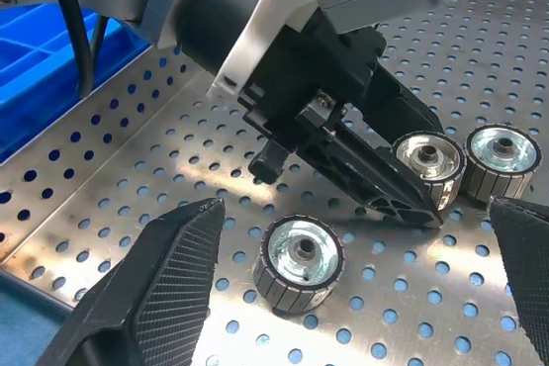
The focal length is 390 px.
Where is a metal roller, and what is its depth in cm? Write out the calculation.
Pixel: (300, 264)
Edges: (284, 311), (314, 219)
Span in the image = √((314 - 284)² + (311 - 219)²) = 97 px
True span ≈ 4.2 cm
Depth = focal length · true span / span in the image = 390 · 4.2 / 97 = 16.9 cm
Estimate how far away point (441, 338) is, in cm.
16.8
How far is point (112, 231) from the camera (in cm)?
21.5
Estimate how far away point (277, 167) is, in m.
0.173
